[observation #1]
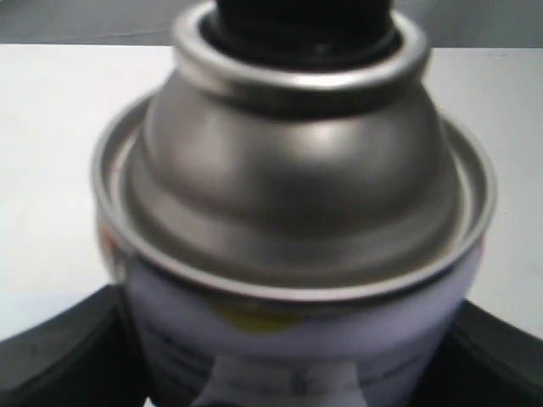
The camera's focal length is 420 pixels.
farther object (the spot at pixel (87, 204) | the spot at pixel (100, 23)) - the spot at pixel (100, 23)
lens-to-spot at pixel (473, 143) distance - 395 mm
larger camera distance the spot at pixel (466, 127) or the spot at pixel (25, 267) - the spot at pixel (466, 127)
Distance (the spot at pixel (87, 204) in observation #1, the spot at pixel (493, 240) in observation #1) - 330 mm
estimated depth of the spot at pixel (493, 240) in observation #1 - 331 mm
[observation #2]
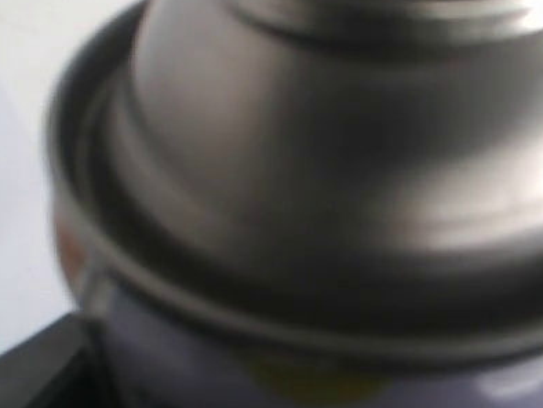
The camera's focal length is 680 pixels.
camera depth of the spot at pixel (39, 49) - 235 mm
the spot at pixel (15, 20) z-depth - 226 mm
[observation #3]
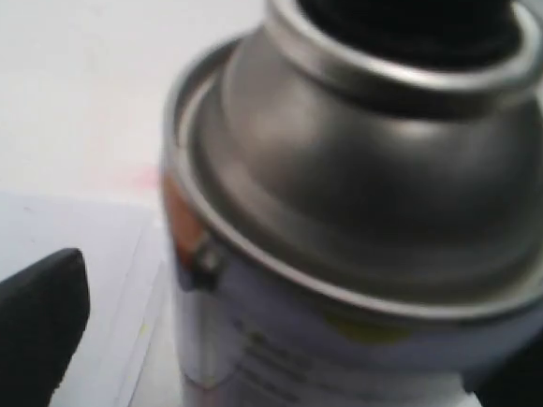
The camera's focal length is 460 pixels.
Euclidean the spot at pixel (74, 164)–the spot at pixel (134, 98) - 59 mm
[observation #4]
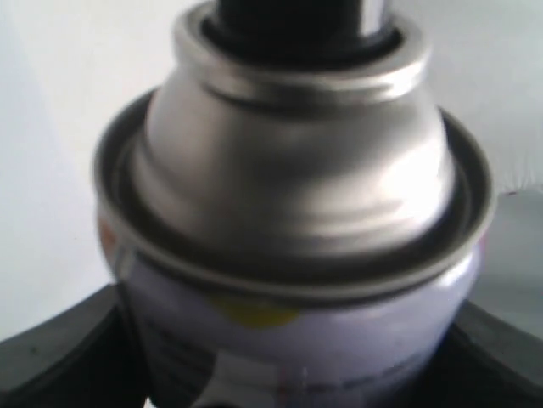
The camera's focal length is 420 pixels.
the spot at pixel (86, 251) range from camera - 230 mm
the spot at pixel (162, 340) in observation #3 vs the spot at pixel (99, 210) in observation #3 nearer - the spot at pixel (162, 340) in observation #3
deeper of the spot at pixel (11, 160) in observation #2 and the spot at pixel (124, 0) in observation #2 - the spot at pixel (124, 0) in observation #2
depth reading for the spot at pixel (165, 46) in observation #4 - 313 mm
